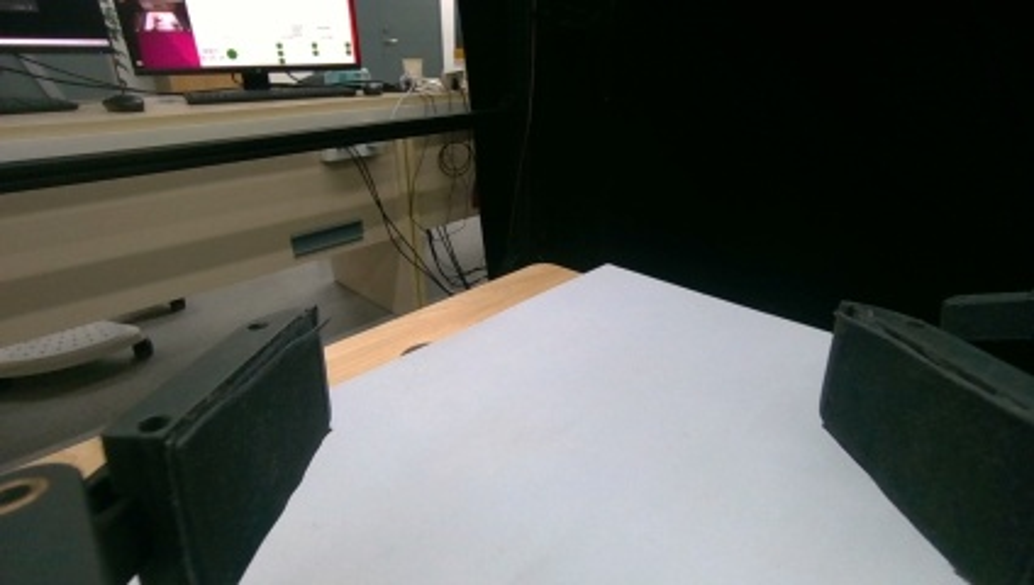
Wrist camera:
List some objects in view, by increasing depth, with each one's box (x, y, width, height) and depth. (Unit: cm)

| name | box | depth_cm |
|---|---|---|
| white paper sheet | [244, 266, 717, 319] | 36.0 |
| beige desk | [39, 263, 539, 212] | 49.4 |
| black curtain | [478, 0, 556, 327] | 107.4 |
| beige desk | [0, 95, 476, 249] | 109.1 |
| black keyboard | [0, 98, 78, 17] | 115.0 |
| black computer mouse | [102, 93, 42, 19] | 117.2 |
| black keyboard | [183, 85, 175, 20] | 138.1 |
| computer monitor | [115, 0, 246, 90] | 146.4 |
| white chair base | [0, 322, 154, 56] | 148.3 |

